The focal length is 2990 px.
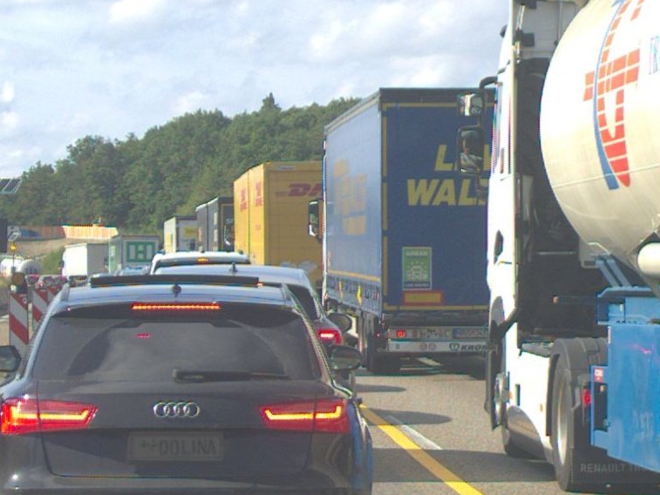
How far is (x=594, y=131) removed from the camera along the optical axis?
19.9 m

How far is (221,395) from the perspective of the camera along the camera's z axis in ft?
43.8

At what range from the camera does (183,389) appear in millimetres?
13285

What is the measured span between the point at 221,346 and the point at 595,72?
7.19 meters

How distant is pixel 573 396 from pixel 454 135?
66.0ft

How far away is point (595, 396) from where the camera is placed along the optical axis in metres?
20.5

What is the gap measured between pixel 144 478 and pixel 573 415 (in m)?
8.51

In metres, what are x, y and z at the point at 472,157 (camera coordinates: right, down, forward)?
(1.96, -1.23, 41.20)

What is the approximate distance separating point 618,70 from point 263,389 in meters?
6.23

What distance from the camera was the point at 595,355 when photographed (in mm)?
20055

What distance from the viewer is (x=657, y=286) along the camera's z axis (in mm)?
20773

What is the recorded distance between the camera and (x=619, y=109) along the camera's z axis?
734 inches

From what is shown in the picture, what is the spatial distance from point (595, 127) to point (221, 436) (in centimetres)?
696

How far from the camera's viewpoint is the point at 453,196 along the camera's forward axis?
135 feet

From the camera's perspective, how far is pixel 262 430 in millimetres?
13282

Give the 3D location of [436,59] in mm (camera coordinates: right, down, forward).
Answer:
(1460, -2560, 41198)

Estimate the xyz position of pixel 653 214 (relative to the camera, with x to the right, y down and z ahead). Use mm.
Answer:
(2007, -200, 18617)
